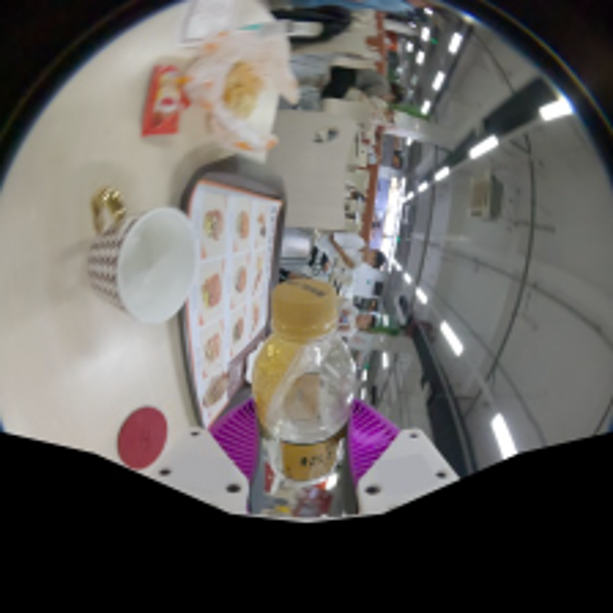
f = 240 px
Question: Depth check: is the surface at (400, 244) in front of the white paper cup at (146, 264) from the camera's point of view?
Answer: No

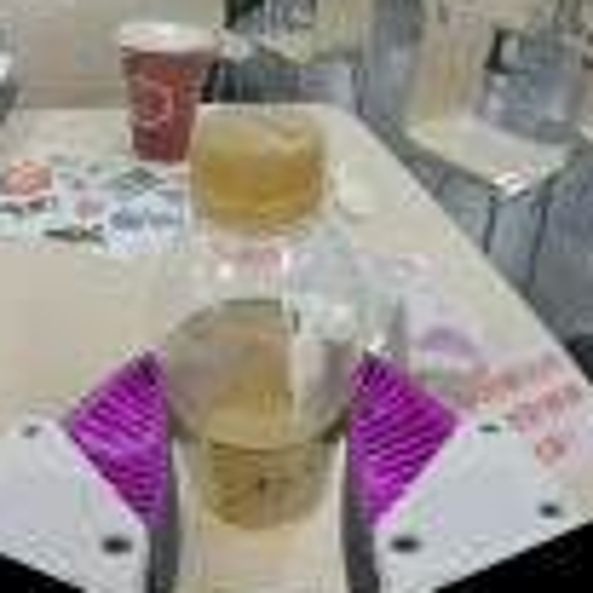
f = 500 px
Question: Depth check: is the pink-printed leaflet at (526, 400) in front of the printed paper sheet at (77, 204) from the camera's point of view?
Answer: Yes

